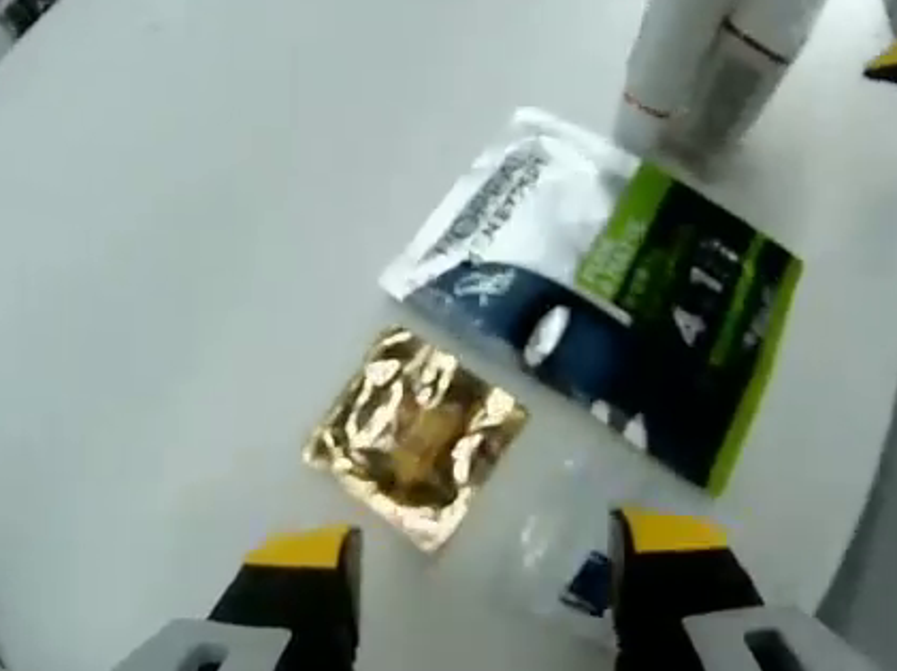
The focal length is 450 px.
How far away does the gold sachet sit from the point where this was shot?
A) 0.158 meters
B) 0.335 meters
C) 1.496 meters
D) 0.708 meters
A
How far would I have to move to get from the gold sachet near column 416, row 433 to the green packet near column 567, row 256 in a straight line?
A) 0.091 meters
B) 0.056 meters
A
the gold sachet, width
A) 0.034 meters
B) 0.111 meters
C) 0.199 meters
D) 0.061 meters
D
